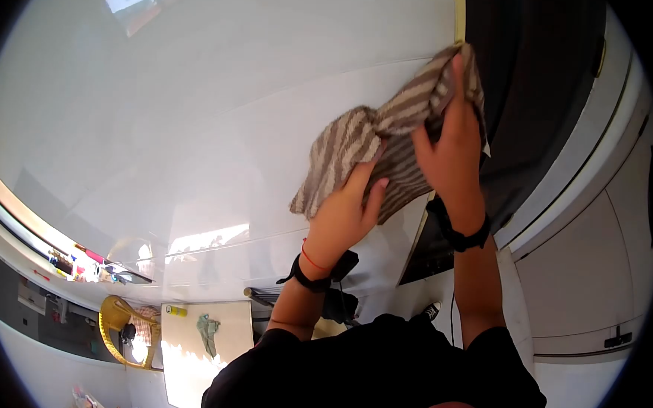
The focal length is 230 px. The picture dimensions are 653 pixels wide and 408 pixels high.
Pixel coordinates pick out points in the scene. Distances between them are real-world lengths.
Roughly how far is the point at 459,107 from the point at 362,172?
0.129 m

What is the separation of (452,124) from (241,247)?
133.7cm

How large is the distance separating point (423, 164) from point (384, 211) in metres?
0.175

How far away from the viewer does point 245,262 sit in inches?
49.62

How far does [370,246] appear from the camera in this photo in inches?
58.84

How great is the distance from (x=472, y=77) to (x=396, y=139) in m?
0.129

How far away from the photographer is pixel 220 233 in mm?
1449

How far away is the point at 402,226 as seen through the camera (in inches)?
55.56

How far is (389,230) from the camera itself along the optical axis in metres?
1.481

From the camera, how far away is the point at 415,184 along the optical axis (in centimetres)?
37.2

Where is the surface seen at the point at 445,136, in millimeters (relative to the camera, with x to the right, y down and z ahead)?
(126, -70, 210)

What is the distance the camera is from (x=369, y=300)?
146.8 centimetres

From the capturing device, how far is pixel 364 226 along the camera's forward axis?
0.925 ft

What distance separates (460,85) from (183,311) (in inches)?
63.07

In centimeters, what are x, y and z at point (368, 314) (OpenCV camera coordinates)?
(29.2, 76.0, 142.9)

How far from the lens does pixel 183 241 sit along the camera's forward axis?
131.4cm

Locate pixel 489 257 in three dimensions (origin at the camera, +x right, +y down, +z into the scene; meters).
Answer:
(0.235, 0.078, 0.262)
